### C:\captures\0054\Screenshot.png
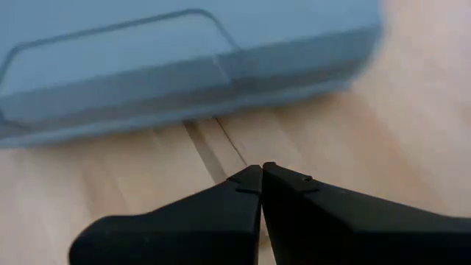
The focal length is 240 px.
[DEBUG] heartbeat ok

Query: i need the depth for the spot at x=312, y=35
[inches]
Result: 3.0 in
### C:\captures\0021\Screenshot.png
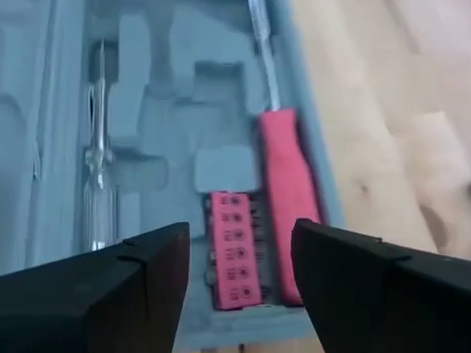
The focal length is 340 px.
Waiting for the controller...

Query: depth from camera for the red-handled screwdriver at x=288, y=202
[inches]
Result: 5.9 in
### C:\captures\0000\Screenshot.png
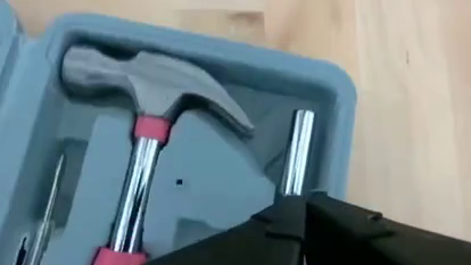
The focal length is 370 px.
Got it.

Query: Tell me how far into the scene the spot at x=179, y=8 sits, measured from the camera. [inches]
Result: 6.6 in
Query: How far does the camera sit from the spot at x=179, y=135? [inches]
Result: 4.9 in
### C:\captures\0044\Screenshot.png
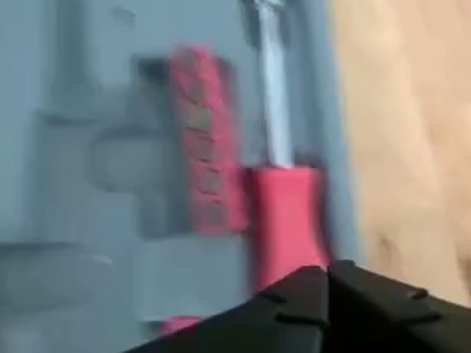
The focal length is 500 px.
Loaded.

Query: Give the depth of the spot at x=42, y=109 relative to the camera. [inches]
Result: 5.8 in
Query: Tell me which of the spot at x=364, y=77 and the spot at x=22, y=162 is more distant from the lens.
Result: The spot at x=364, y=77
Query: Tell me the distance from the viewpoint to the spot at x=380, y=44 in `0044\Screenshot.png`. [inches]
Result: 7.2 in
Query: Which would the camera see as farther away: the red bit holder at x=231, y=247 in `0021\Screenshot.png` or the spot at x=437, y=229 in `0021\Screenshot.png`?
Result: The spot at x=437, y=229 in `0021\Screenshot.png`
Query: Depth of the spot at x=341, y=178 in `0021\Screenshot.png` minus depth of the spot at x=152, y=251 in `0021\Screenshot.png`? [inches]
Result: 4.8 in
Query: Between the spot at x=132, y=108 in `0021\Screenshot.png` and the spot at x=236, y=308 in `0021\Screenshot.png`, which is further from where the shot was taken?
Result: The spot at x=132, y=108 in `0021\Screenshot.png`
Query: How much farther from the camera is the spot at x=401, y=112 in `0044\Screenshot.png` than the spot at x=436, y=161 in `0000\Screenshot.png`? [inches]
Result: 1.0 in
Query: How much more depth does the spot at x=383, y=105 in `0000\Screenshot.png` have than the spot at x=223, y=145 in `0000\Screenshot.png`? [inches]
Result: 1.6 in
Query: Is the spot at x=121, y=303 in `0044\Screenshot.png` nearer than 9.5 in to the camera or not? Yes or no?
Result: Yes
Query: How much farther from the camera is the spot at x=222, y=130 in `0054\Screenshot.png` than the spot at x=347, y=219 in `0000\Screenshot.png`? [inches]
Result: 2.1 in
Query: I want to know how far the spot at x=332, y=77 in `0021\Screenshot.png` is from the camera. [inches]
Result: 8.5 in
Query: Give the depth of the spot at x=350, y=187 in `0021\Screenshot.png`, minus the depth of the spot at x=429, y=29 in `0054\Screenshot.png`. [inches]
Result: 2.3 in
